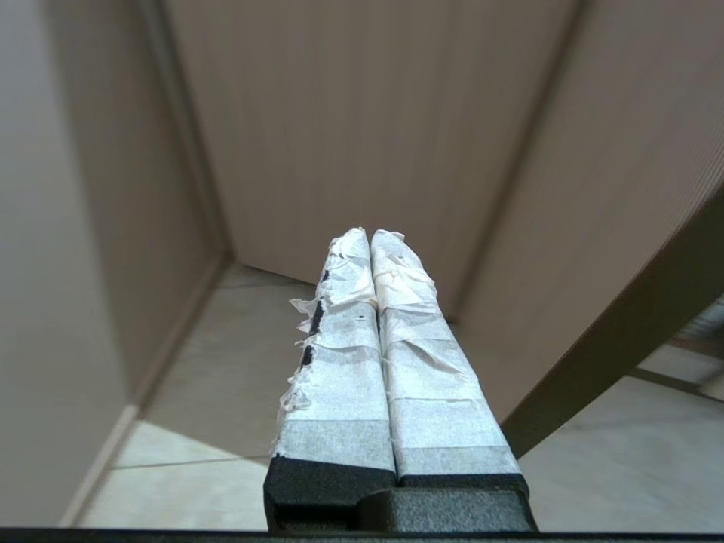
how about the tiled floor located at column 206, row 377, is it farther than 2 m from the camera No.
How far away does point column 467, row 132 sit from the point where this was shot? 0.550 m.
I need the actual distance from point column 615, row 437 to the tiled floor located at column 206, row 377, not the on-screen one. 0.710 m.
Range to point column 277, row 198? 0.745 m.
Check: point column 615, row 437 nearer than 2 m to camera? Yes.
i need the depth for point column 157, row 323 0.800 m.
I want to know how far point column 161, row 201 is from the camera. 0.712 m.
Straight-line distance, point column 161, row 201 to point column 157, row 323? 0.215 m.
